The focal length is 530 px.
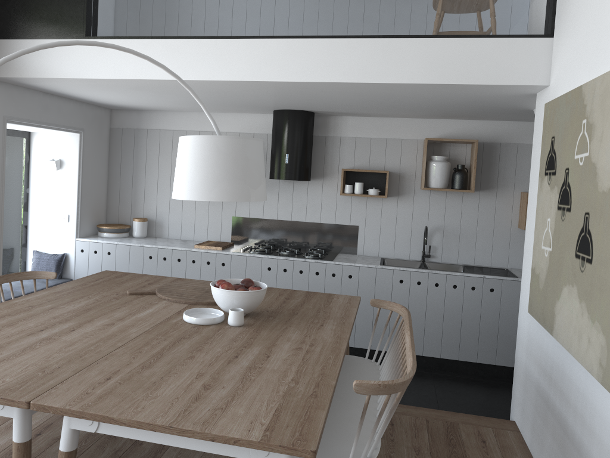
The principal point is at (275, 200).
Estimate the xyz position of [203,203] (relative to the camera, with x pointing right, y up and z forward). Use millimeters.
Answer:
(-773, -25, 5718)

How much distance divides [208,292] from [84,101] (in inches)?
118

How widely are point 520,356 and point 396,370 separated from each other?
1457mm

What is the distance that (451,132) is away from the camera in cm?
513

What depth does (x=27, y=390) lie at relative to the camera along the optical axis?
179 cm

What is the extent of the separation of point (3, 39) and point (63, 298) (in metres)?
2.23

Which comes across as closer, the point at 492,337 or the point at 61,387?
the point at 61,387

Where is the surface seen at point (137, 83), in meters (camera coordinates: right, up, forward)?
(-1.04, 0.88, 3.96)

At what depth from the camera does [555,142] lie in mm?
2786

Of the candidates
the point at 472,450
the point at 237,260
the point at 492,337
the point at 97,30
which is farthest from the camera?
the point at 237,260

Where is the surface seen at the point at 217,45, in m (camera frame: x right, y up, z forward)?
(-0.40, 1.08, 3.64)

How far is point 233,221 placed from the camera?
5647 mm

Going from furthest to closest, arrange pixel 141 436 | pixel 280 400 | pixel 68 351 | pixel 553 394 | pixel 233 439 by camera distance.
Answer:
pixel 553 394, pixel 68 351, pixel 280 400, pixel 141 436, pixel 233 439

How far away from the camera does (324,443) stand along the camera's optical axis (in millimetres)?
2119

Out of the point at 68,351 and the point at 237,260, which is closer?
the point at 68,351

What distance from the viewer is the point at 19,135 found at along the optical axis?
5.36 m

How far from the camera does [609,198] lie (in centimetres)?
204

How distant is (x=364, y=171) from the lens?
16.7 feet

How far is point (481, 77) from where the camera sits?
129 inches

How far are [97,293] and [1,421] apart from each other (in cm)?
90

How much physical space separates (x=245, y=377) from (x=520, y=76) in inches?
97.4

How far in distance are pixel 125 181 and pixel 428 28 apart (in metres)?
3.77

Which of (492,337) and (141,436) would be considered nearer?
(141,436)
